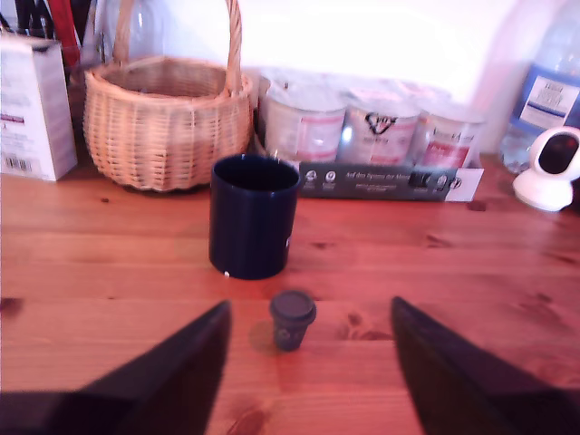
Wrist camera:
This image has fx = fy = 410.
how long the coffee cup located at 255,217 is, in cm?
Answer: 12.2 cm
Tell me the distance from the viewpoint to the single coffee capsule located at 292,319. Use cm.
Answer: 30.1 cm
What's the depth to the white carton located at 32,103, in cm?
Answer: 43.8 cm
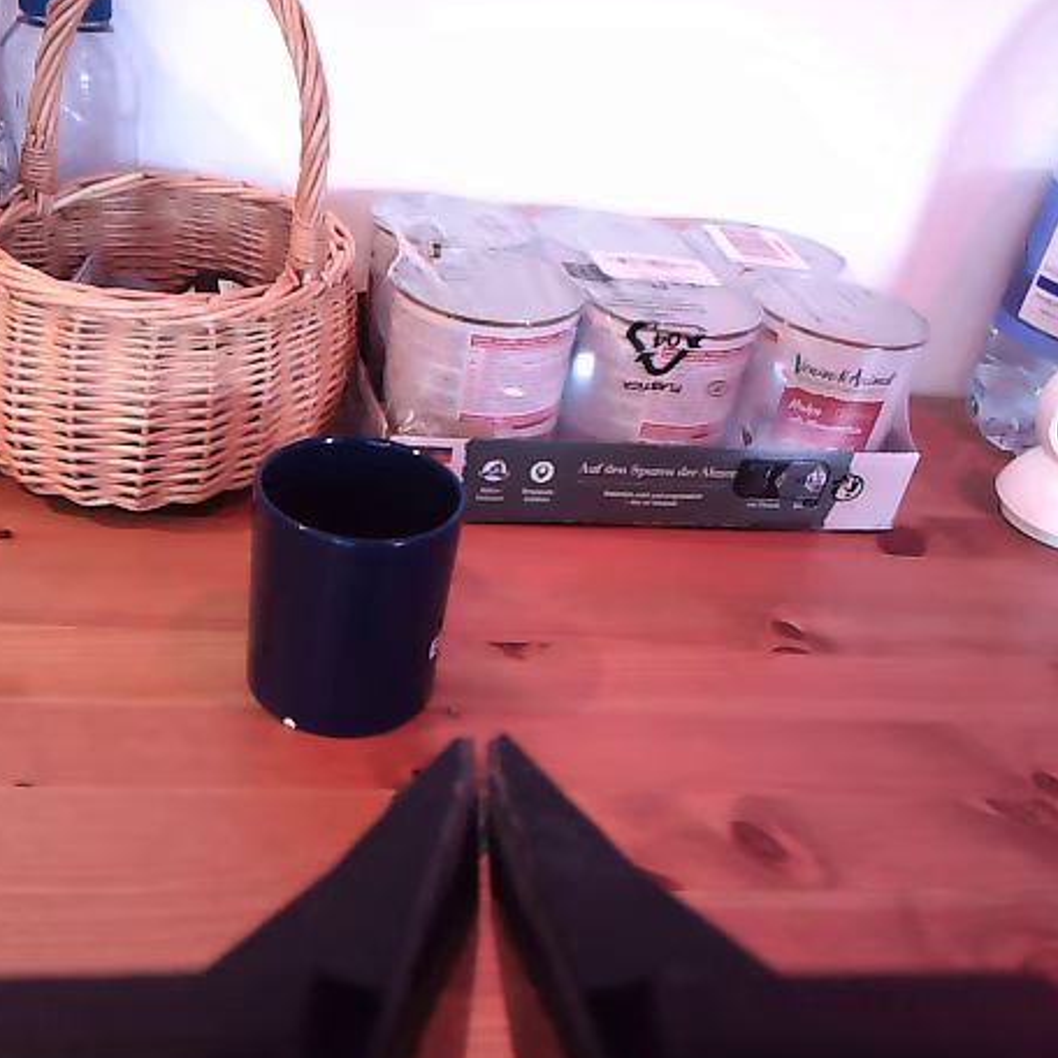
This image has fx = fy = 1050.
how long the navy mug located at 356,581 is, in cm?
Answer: 12.3 cm
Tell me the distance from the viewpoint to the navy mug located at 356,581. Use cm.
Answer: 38.2 cm
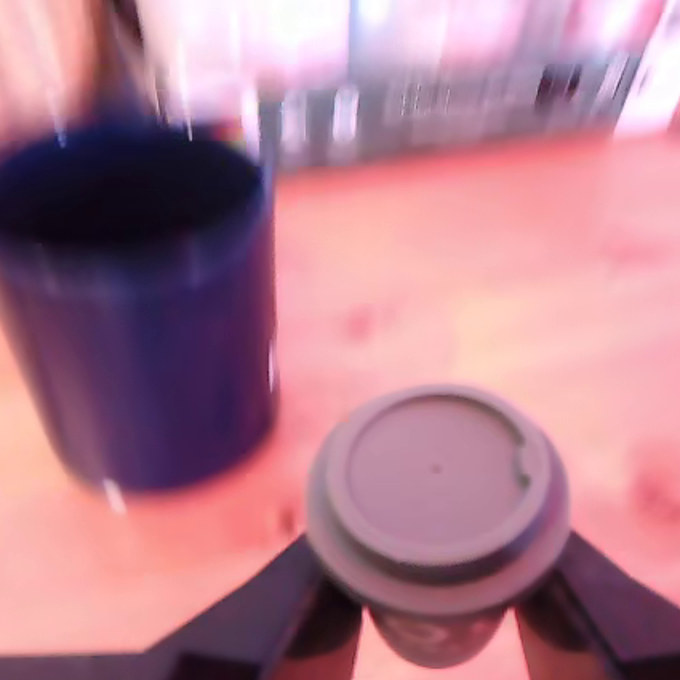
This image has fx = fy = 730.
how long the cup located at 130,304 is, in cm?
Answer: 11.6 cm
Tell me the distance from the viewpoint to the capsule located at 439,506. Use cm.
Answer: 9.2 cm
